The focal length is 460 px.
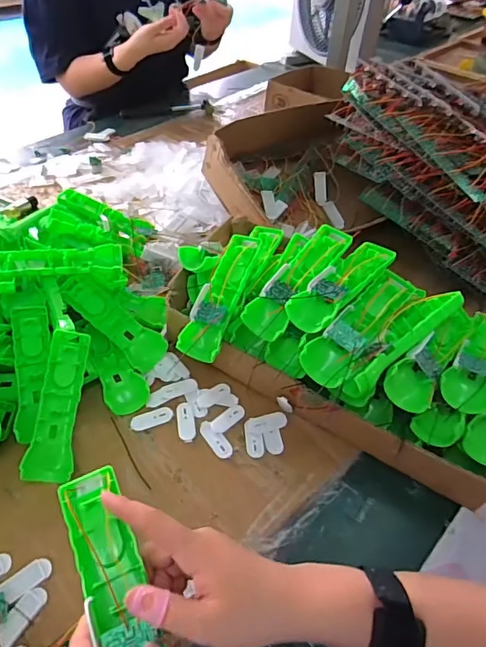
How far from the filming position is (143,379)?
564mm

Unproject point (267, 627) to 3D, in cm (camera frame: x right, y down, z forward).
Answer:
(1.5, 19.7, 31.4)

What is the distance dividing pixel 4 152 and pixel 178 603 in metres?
2.47

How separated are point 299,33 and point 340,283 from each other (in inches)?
45.56

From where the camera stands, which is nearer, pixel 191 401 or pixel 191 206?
pixel 191 401

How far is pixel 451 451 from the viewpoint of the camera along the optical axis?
1.712 ft

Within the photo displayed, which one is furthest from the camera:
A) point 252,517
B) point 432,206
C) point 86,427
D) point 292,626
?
point 432,206

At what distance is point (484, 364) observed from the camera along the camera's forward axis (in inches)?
19.73

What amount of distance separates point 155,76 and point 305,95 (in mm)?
412

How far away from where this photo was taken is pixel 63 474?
1.621 ft

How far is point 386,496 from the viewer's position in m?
0.53

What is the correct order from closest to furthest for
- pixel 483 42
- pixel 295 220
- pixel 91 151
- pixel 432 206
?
pixel 432 206 < pixel 295 220 < pixel 91 151 < pixel 483 42

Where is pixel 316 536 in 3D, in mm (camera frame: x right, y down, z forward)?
(74, 215, 488)

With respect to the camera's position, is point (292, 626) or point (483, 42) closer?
point (292, 626)

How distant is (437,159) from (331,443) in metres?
0.42

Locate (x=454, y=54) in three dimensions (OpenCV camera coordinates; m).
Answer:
(0.661, -0.843, 1.431)

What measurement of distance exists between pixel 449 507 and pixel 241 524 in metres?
0.22

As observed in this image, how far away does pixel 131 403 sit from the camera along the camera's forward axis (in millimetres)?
543

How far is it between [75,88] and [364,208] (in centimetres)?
73.1

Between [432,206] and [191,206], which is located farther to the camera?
[191,206]

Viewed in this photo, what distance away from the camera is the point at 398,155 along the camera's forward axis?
2.387 feet

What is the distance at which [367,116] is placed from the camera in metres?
0.73

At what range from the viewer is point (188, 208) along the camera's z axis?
827mm
